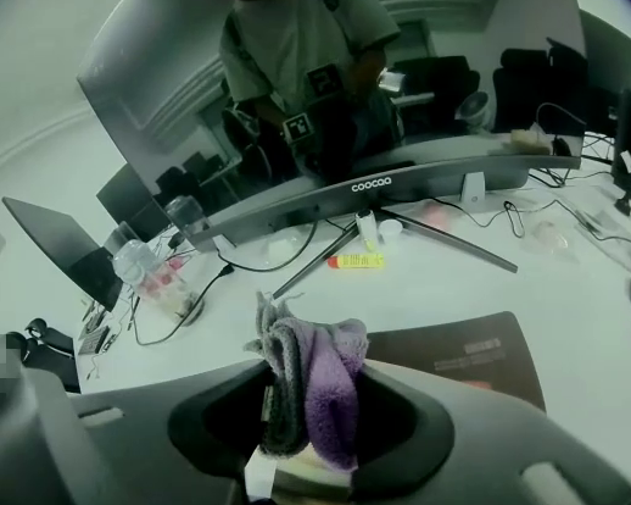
Please tell me the depth of the cloth near (331, 372) as seen from the camera. [mm] Roughly is fine. Number only. 73
What is the true 3D distance from the monitor near (441, 171) to the cloth near (331, 372), in mm? Roughly is fine. Number only. 216
Check if the surface at (474, 293) is closer to camera than the surface at (225, 177). Answer yes or no. Yes.
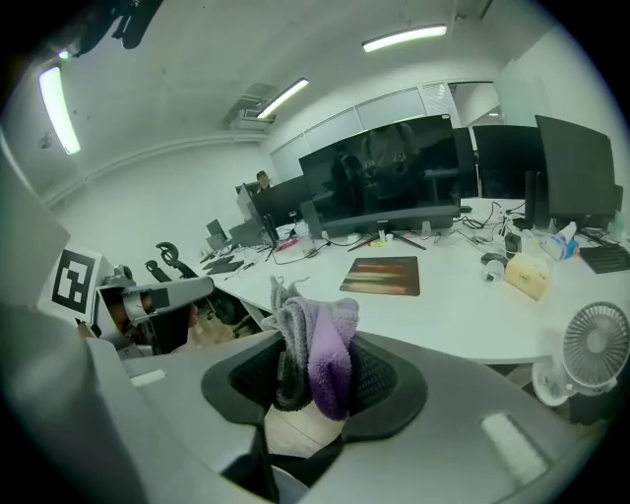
Please tell me the depth of the surface at (389, 274) as seen from the camera. [mm] Roughly is fine. Number only. 451
What is the true 3D distance from the surface at (276, 376) to the bunched cloth near (330, 365), in mm? Roughly is fine. Number only. 45
Check if the surface at (186, 248) is closer to camera than the bunched cloth near (330, 365). Answer yes or no. No.
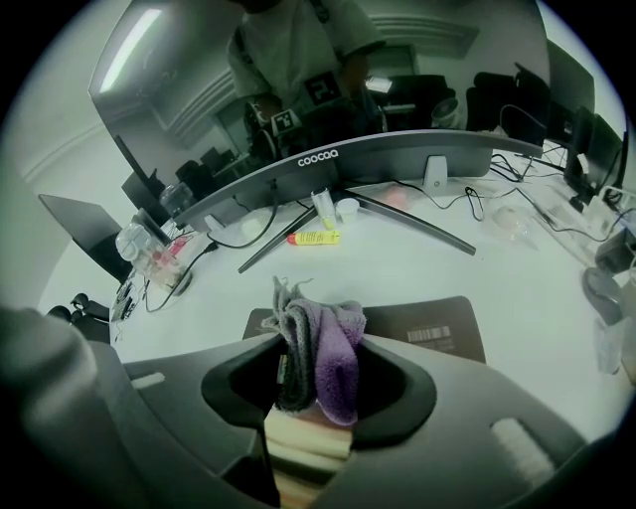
Please tell me the depth of the cloth near (333, 343) as seen from the camera. [mm] Roughly is fine. Number only. 78
What is the true 3D distance from the cloth near (333, 343) to the surface at (231, 327), in mm? Roughly is fine. Number only. 161
Check if the surface at (231, 327) is closer to camera than the surface at (359, 223). Answer yes or no. Yes.
